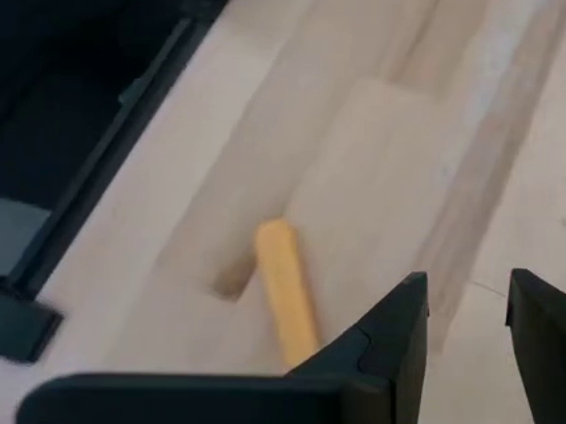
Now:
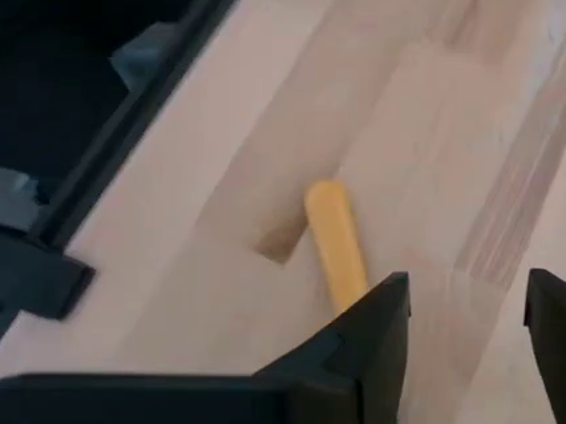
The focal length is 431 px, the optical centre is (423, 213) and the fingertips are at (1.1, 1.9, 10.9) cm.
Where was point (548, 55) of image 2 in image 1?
[492, 83]
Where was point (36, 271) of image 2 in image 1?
[8, 318]
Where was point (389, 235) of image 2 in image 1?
[336, 267]
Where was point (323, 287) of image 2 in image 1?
[271, 323]
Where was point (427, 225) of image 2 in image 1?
[372, 257]
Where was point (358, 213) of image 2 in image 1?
[304, 249]
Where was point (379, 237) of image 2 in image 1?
[325, 270]
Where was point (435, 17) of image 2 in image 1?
[381, 54]
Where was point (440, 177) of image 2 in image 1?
[385, 211]
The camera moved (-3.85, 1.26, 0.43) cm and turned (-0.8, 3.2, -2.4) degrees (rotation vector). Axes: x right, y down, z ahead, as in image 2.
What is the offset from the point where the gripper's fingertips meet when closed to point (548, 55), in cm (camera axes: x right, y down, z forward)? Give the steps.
Same point in image 1: (492, 83)
Lens distortion: small
Without the rotation = (492, 83) rotated by (0.8, -3.2, 2.4) degrees = (473, 80)
Parallax in x = 473 - 548 = -75 px
Pixels from centre = 473 - 423 = 50 px
Depth = (focal length * move right - pixels from centre * move ahead) / parallax = (431 * (-3.85) - 50 * 0.43) / (-75) = (-1659.35 - 21.5) / (-75) = -1680.85 / (-75) = 22.4 cm
Right of the camera = (x - centre x) * depth / focal length = (548 - 423) * 22.4 / 431 = 6.5 cm
Down from the camera = (y - centre y) * depth / focal length = (55 - 213) * 22.4 / 431 = -8.2 cm
From the fingertips = (right, down, depth) - fingertips = (6.5, -8.2, 22.4) - (1.1, 1.9, 10.9) = (5.4, -10.1, 11.5) cm
Is that point where the fingertips would close? no
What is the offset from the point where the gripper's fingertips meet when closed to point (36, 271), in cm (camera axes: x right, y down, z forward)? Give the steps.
Same point in image 1: (8, 318)
Lens distortion: small
Without the rotation = (8, 318) rotated by (0.8, -3.2, 2.4) degrees = (-44, 299)
Parallax in x = -44 - 36 = -80 px
Pixels from centre = -44 - 423 = -467 px
Depth = (focal length * move right - pixels from centre * move ahead) / parallax = (431 * (-3.85) - (-467) * 0.43) / (-80) = (-1659.35 - (-200.81)) / (-80) = -1458.54 / (-80) = 18.2 cm
Right of the camera ≈ -16.6 cm
Down from the camera ≈ 2.5 cm
From the fingertips = (right, down, depth) - fingertips = (-16.6, 2.5, 18.2) - (1.1, 1.9, 10.9) = (-17.7, 0.6, 7.3) cm
Is that point where the fingertips would close? no
